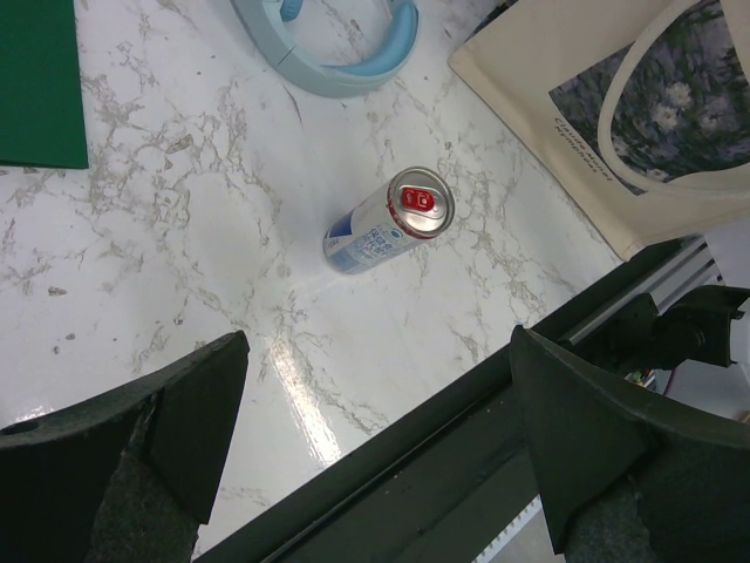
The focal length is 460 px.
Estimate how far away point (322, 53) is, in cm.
46.2
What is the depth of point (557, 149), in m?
0.544
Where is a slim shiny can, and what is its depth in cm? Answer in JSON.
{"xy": [387, 221], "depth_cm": 31.6}
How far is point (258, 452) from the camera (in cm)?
36.3
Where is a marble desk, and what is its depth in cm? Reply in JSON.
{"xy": [176, 235], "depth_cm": 36.5}
